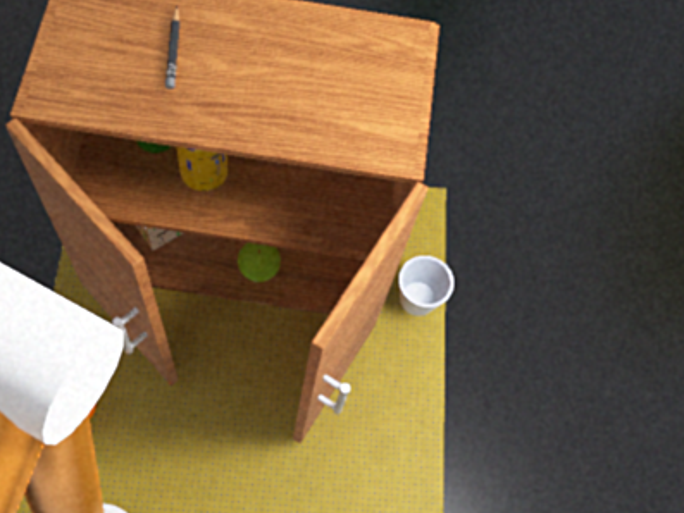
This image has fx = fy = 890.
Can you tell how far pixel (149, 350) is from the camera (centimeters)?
131.2

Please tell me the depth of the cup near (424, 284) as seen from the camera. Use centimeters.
149.2

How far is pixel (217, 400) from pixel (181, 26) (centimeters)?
59.4

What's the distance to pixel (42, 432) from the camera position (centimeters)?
64.2

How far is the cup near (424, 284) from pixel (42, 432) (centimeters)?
92.4

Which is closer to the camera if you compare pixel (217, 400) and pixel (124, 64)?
pixel (124, 64)

